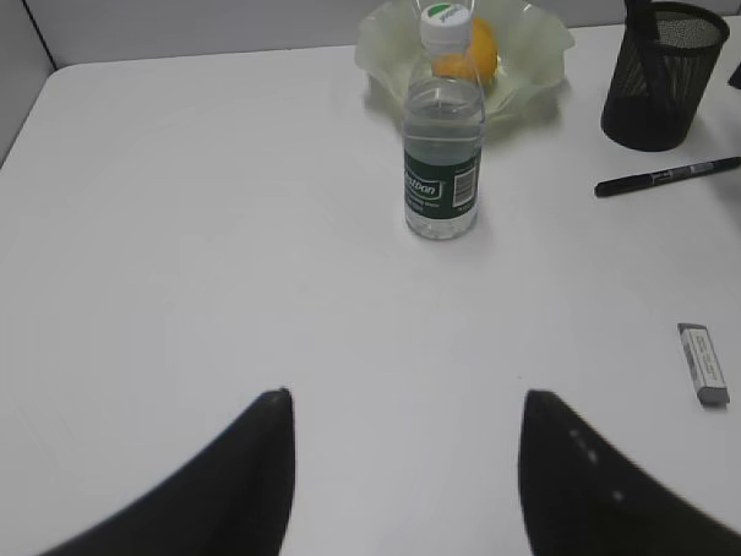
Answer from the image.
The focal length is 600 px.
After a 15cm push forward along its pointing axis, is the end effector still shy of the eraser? yes
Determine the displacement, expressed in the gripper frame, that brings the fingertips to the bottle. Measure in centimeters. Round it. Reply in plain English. Using the gripper's own axes, the move from the fingertips to the bottle is 3cm to the right, 4cm up and 31cm forward.
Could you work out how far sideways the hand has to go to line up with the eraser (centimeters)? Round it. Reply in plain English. The sideways correction needed to align the end effector with the eraser is 20cm to the right.
